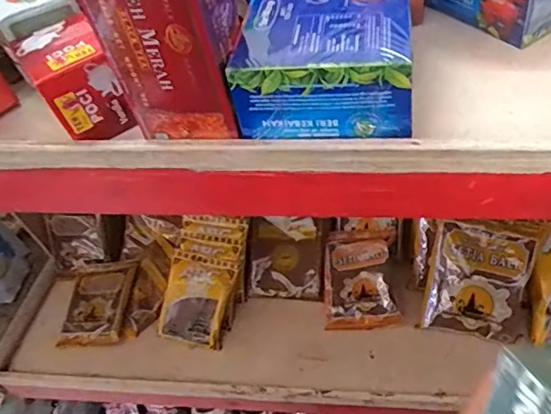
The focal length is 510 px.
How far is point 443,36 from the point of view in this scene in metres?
0.385

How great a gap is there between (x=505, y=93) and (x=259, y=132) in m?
0.171

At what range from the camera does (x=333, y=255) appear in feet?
2.383

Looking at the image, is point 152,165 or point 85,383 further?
point 85,383

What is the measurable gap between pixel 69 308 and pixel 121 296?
0.086m

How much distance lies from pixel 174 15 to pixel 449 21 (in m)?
0.240

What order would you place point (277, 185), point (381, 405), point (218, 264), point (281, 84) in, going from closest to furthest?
point (281, 84) < point (277, 185) < point (381, 405) < point (218, 264)

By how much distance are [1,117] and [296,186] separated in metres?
0.241

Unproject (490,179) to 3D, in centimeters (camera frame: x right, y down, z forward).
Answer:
(13.7, -1.7, 30.6)

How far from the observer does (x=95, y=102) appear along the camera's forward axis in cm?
35.9

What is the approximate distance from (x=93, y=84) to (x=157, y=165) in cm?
6.5

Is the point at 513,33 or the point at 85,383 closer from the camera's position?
the point at 513,33

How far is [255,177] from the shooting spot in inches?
13.68

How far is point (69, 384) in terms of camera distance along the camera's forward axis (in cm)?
74.6

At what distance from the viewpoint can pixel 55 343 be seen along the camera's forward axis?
0.772 m

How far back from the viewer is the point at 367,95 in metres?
0.291

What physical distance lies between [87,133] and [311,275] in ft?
1.405

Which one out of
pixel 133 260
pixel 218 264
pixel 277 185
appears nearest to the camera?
pixel 277 185

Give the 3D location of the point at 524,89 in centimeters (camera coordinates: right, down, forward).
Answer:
(17.3, -8.2, 33.1)

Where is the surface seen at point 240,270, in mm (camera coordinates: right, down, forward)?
(-46, 89, 725)

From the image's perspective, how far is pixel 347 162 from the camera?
319 mm

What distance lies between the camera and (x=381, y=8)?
31.6cm

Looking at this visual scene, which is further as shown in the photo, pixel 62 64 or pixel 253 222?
pixel 253 222
